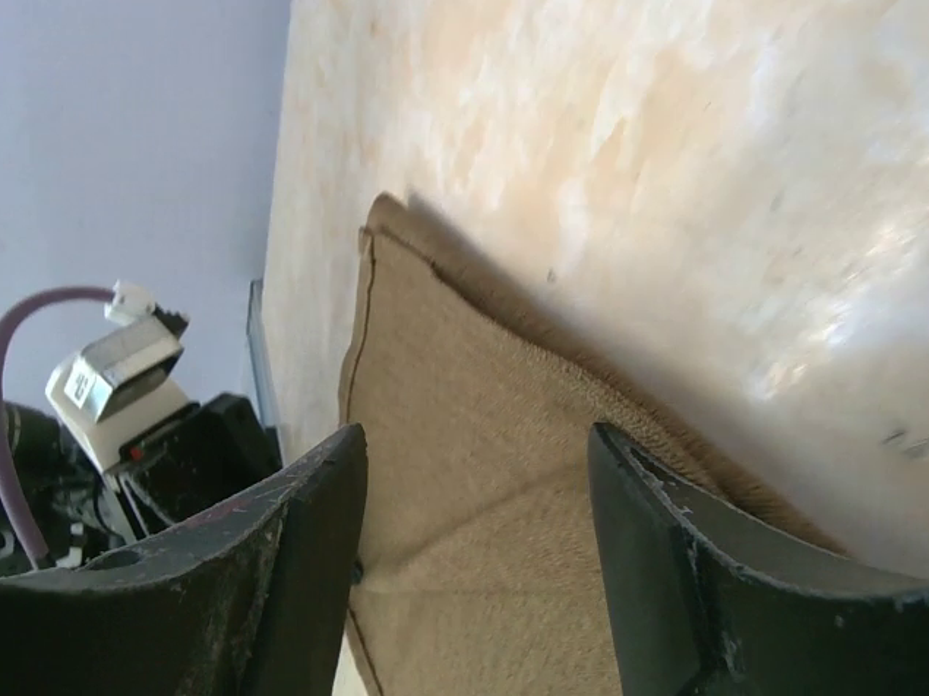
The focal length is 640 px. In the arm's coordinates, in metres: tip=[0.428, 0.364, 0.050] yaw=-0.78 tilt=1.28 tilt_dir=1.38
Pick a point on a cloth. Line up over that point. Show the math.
Cloth: pixel (479, 392)
Going straight down, the gripper lands at: (575, 432)
Gap right in the picture ≈ -0.049 m
Gap up in the picture ≈ 0.009 m
Picture right, in the arm's axes = (cos(yaw), sin(yaw)) = (cos(-0.78), sin(-0.78)) = (0.711, -0.703)
Picture up, in the arm's axes = (-sin(yaw), cos(yaw)) = (0.703, 0.711)
Move = gap right × picture right + gap up × picture up = -0.049 × (0.711, -0.703) + 0.009 × (0.703, 0.711) = (-0.029, 0.041) m
New position = tip + move = (0.428, 0.364) + (-0.029, 0.041) = (0.399, 0.405) m
Distance to move = √((-0.029)² + 0.041²) = 0.050 m
Lined up before the move (within 0.02 m)? 0.050 ≥ 0.02, so no
